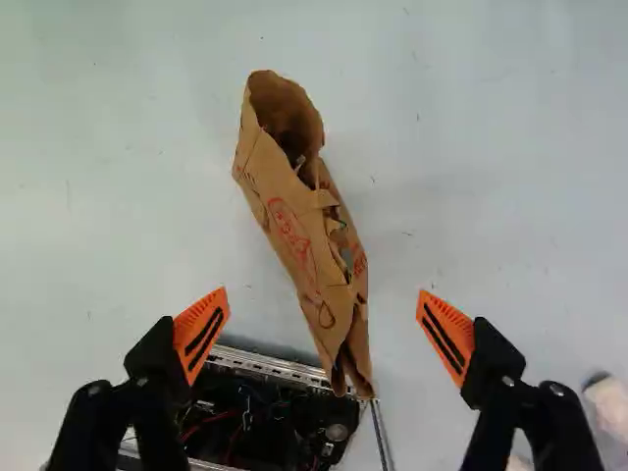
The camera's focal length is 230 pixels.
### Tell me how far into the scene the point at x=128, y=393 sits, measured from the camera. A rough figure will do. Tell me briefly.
The point at x=128, y=393 is at a depth of 10 centimeters.

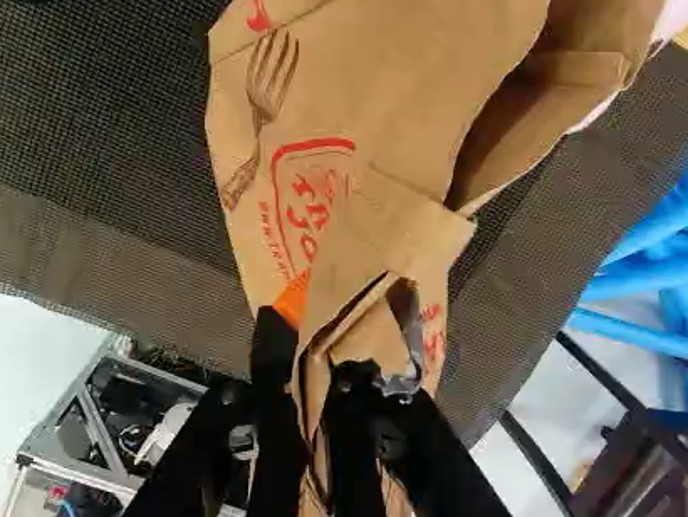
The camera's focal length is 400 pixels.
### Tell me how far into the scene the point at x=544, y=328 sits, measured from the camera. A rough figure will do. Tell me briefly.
The point at x=544, y=328 is at a depth of 48 centimeters.

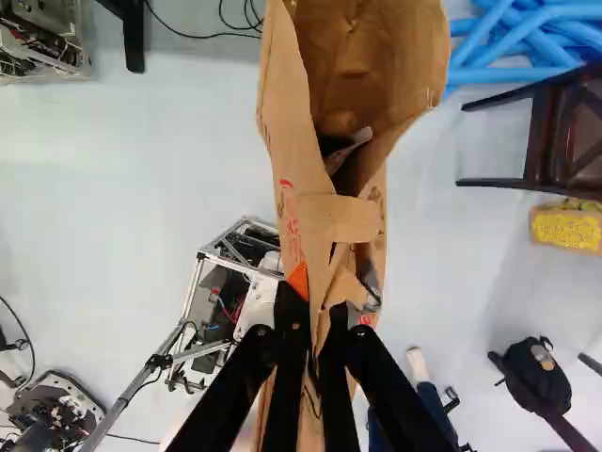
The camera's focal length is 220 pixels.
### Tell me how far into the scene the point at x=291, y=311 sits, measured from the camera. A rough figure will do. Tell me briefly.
The point at x=291, y=311 is at a depth of 13 centimeters.

